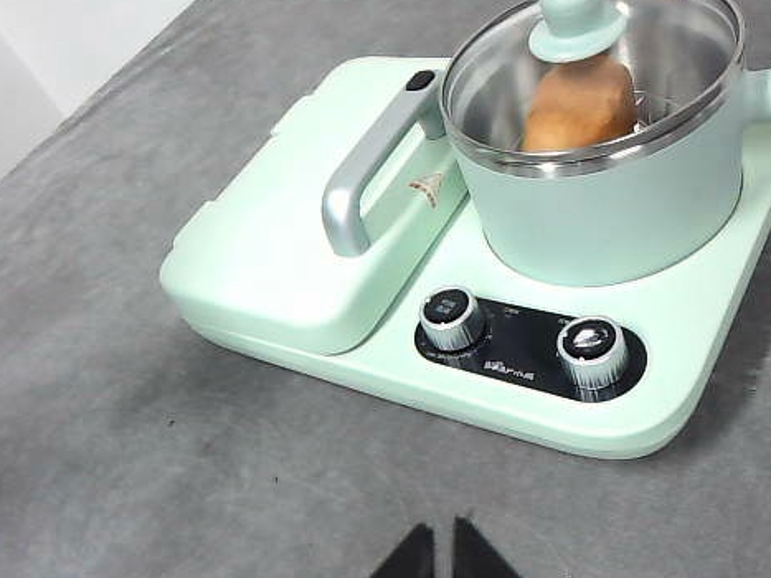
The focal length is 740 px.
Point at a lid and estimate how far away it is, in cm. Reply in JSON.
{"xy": [681, 45], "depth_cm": 39.7}
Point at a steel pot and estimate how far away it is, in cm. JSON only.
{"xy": [608, 213], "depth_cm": 37.3}
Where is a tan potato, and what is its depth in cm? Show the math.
Location: (585, 98)
Edges: (529, 115), (633, 89)
Apparent size = sqrt((633 - 529)^2 + (115 - 89)^2) = 107 px
Actual size: about 5.6 cm
Distance = focal length * actual size / apparent size = 740 * 5.6 / 107 = 38.7 cm
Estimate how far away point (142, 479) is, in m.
0.508
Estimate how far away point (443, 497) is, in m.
0.427
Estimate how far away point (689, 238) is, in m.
0.397
